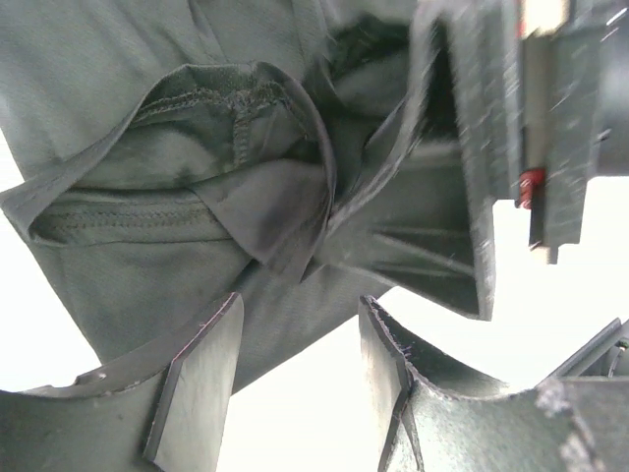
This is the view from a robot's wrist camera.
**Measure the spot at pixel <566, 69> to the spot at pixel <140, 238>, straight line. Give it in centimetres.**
about 16.2cm

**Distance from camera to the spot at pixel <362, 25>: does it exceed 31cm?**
nope

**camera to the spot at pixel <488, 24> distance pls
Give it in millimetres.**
about 72mm

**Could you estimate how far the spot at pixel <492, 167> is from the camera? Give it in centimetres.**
about 9.1cm

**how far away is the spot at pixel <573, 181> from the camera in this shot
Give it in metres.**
about 0.105m

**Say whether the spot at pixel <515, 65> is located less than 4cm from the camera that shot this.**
nope

